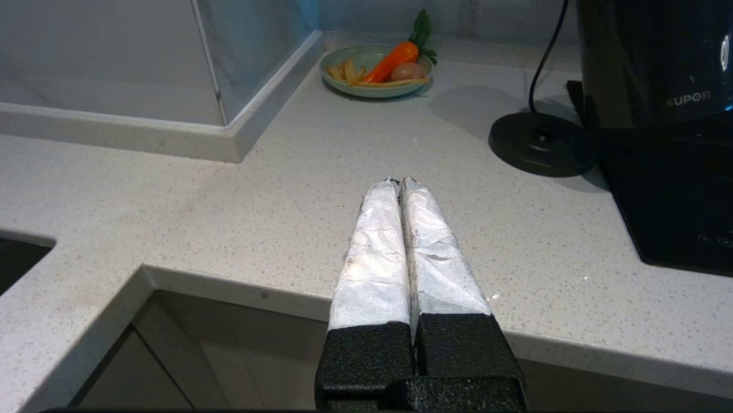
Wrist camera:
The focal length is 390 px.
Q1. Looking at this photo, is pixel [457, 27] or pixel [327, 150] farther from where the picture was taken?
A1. Pixel [457, 27]

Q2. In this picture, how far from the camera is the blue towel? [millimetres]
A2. This image doesn't seem to have a blue towel in it.

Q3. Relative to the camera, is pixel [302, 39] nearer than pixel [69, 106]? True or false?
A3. False

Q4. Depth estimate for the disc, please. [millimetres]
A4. Around 502 millimetres

